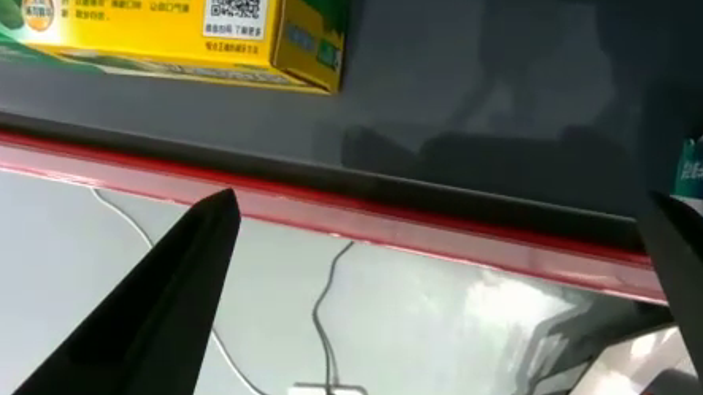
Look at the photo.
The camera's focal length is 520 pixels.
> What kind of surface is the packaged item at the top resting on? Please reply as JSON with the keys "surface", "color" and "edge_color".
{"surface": "shelf", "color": "dark grey", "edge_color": "red"}
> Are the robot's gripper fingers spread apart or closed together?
The gripper fingers are spread wide apart.
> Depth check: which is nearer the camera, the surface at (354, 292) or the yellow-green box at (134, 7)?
yellow-green box at (134, 7)
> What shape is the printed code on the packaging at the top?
The printed code is square.
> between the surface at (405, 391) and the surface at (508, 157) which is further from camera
surface at (405, 391)
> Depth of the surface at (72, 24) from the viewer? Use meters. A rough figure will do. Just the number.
0.16
